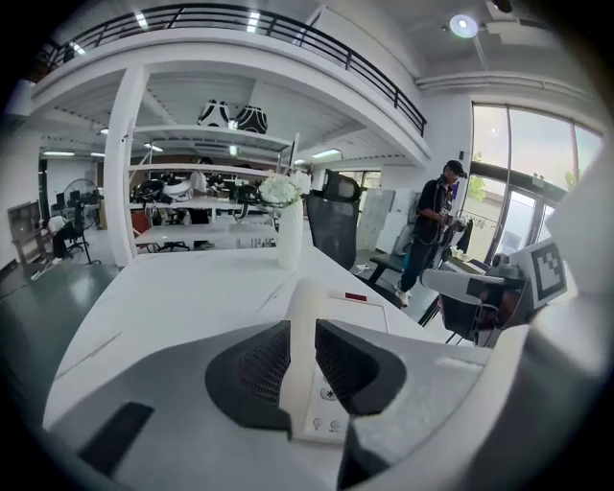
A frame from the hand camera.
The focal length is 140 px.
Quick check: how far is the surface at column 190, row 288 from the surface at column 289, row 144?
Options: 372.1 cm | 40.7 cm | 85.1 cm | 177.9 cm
177.9 cm
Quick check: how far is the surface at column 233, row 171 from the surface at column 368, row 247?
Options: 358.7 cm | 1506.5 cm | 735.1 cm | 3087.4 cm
358.7 cm
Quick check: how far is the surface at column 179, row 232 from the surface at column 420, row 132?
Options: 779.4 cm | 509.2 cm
509.2 cm
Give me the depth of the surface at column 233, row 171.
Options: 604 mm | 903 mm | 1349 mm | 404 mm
1349 mm
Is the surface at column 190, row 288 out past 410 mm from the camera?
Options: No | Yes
No
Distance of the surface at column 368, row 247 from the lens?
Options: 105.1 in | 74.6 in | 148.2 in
148.2 in
